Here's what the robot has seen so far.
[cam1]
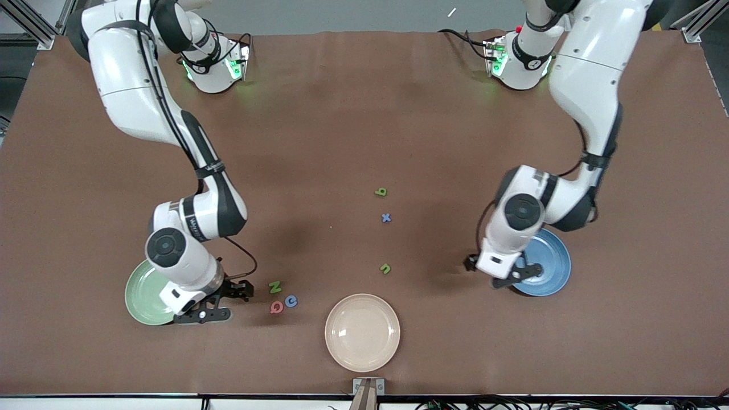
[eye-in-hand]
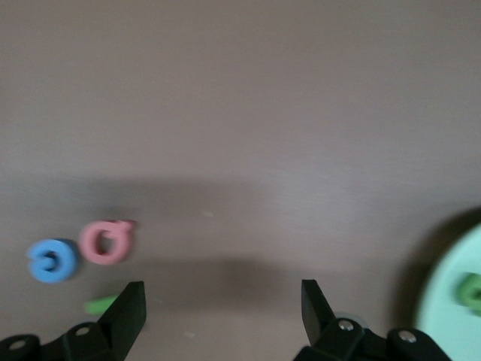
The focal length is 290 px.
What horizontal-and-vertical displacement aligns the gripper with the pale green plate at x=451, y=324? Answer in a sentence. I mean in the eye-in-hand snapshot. It needs 16.3 centimeters right and 4.9 centimeters down.
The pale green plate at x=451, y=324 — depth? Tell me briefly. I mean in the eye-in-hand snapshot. Approximately 20.9 centimeters.
